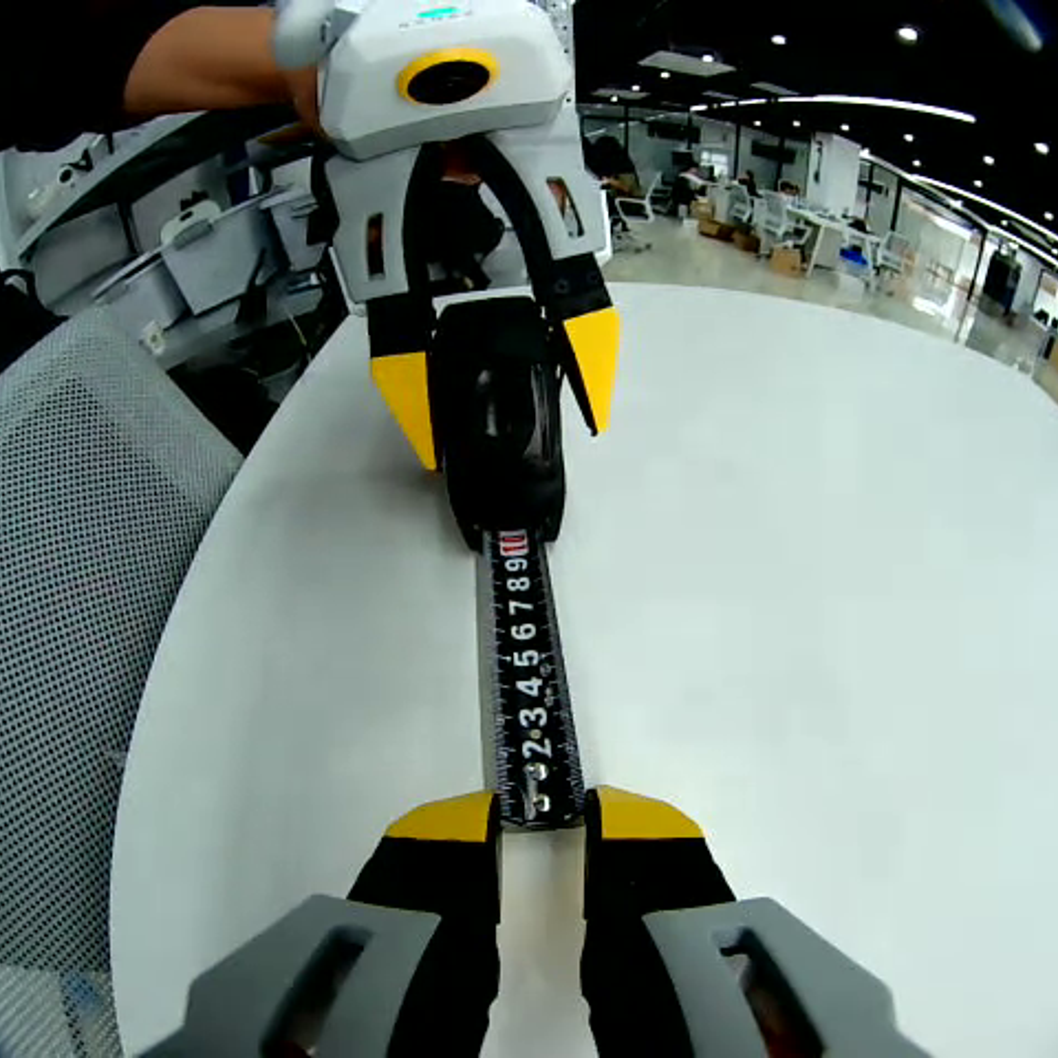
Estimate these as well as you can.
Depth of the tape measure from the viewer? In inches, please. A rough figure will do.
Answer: 5 inches.
